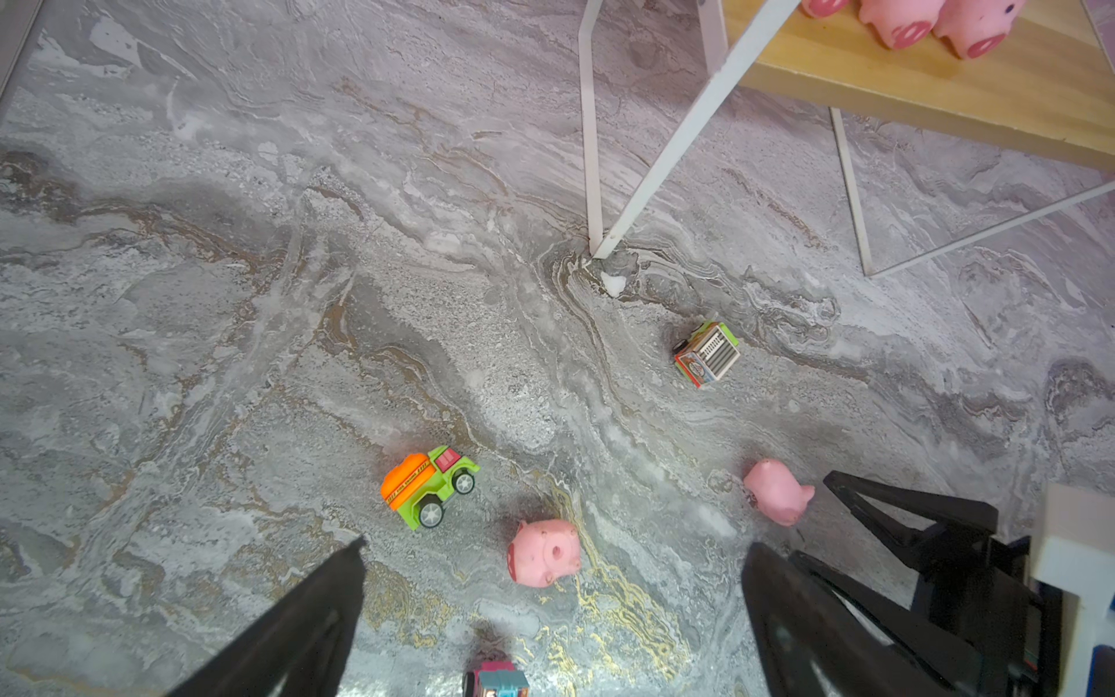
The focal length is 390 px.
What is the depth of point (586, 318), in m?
0.29
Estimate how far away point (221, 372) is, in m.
0.23
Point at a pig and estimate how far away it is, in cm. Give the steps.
Location: (543, 553)
Endpoints: (507, 555), (580, 552)
Apparent size = sqrt((580 - 507)**2 + (555 - 552)**2) = 73 px
Physical size ~ 4.3 cm
Depth = focal length * physical size / apparent size = 390 * 4.3 / 73 = 23.0 cm
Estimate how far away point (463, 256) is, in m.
0.28
